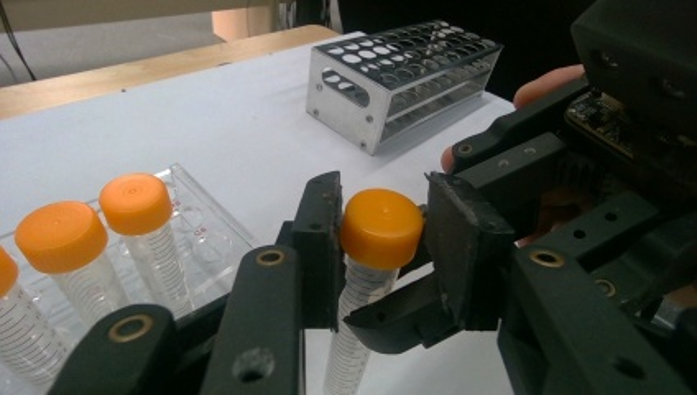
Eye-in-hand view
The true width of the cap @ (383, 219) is 1.9 centimeters.
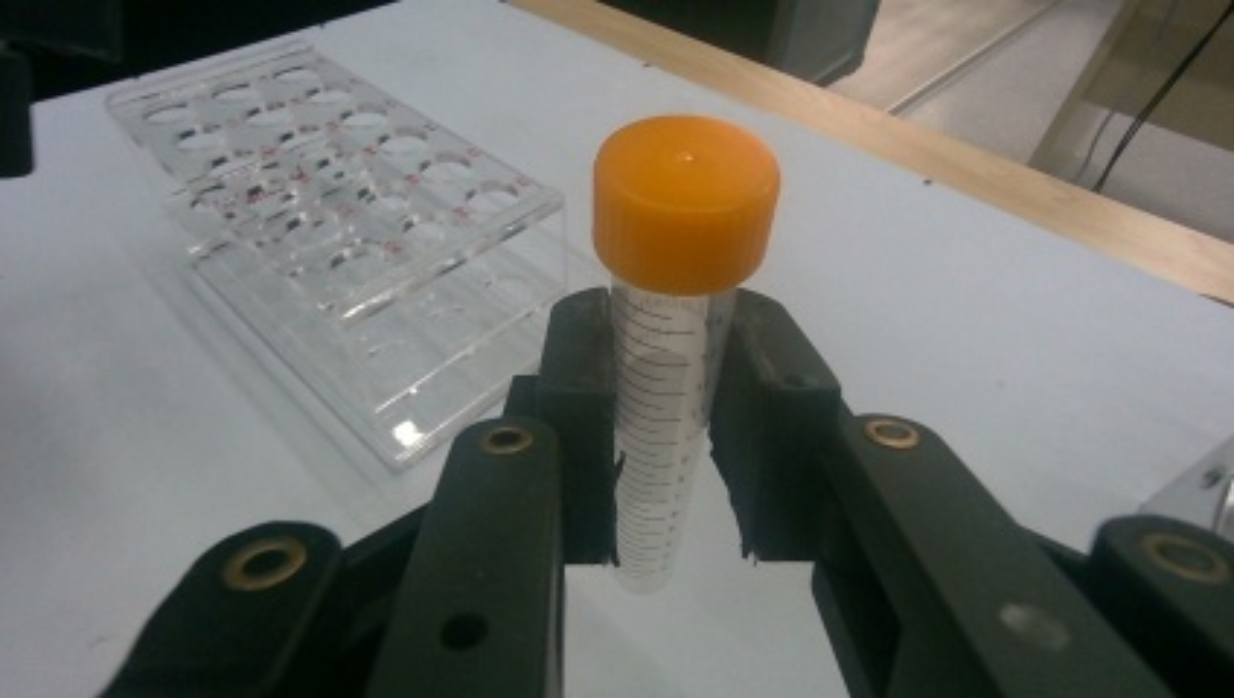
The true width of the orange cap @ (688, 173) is 1.7 centimeters.
